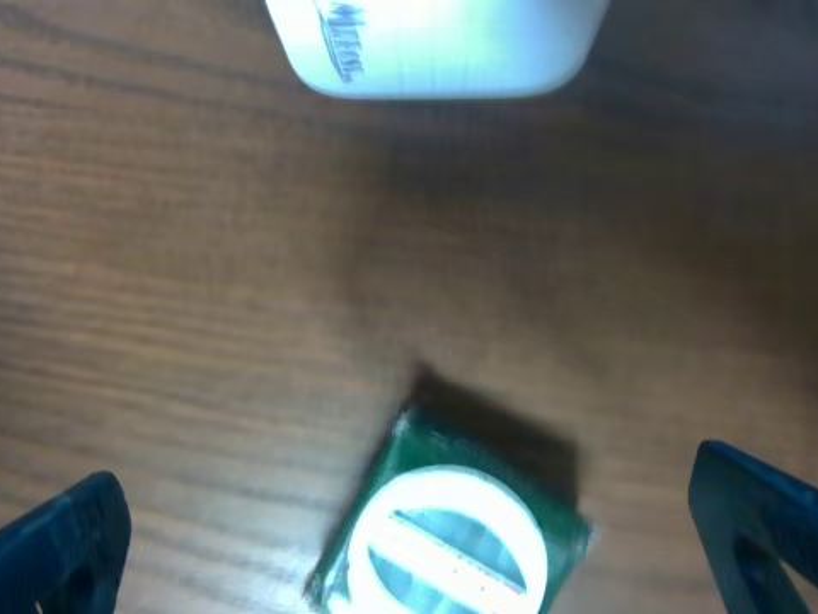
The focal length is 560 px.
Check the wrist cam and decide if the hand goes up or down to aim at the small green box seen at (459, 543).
The gripper, to aim squarely at the small green box, must move in the image down.
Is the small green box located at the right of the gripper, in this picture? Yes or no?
yes
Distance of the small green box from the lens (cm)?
The camera's distance to the small green box comes out to 16 centimetres.
